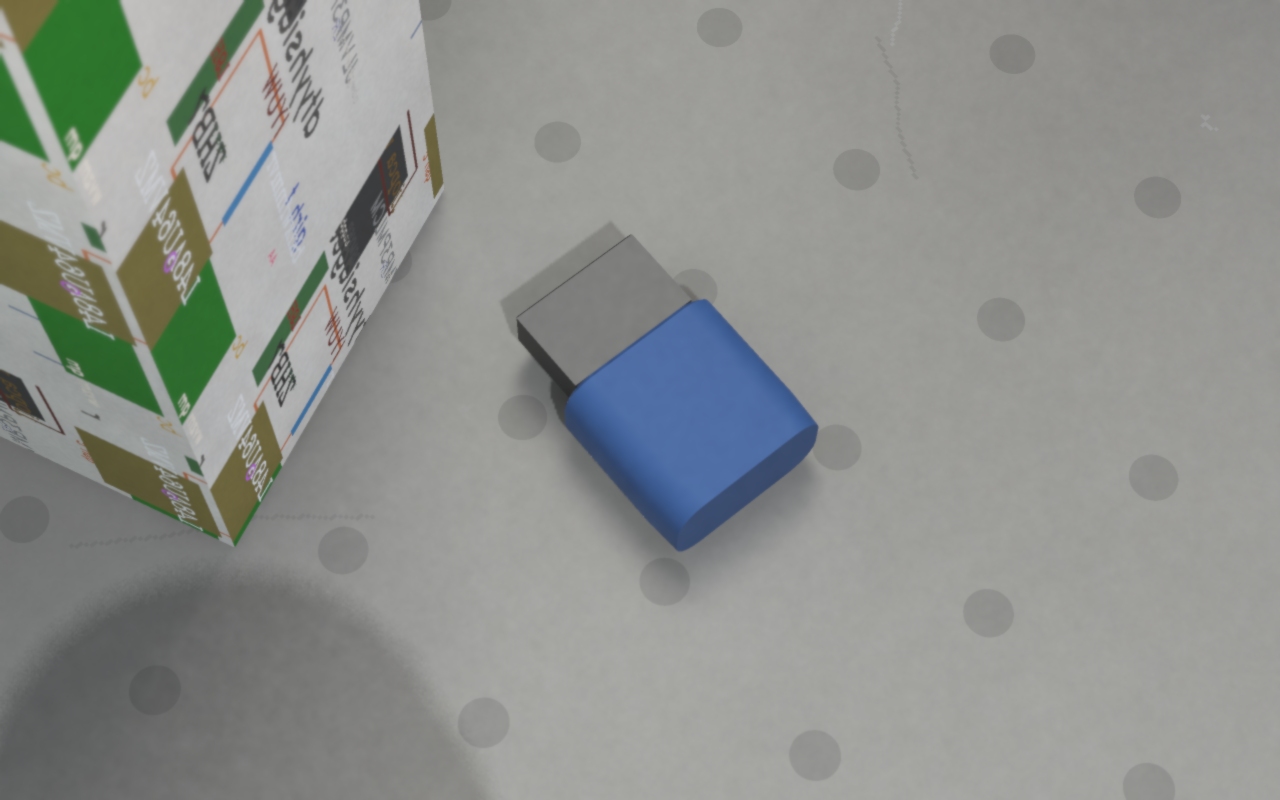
Operator: how about the spot at x=140, y=435, is it farther than 13cm from the camera
Return a boolean.
Robot: true
Operator: What depth does the camera see the plug seen at x=665, y=393 at? Use centimeters. Answer in a sentence.
Robot: Relative to the camera, the plug seen at x=665, y=393 sits at a depth of 33.4cm.
Operator: What's the z-distance of the spot at x=153, y=433 from the camera? Use centimeters. Answer in a sentence.
Robot: Looking through the camera, the spot at x=153, y=433 is about 30.7cm away.
Operator: Is the spot at x=94, y=19 further away from the camera than the spot at x=322, y=51? Return a boolean.
Robot: false
Operator: How much is the distance from the spot at x=140, y=435 to the plug seen at x=665, y=393? Use centimeters. Answer in a sentence.
Robot: The vector from the spot at x=140, y=435 to the plug seen at x=665, y=393 has a length of 7.3cm.
Operator: How far is it from the spot at x=153, y=433 over to the spot at x=94, y=19? Use centimeters. Answer in a sentence.
Robot: The estimated distance from the spot at x=94, y=19 to the spot at x=153, y=433 is 9.0cm.
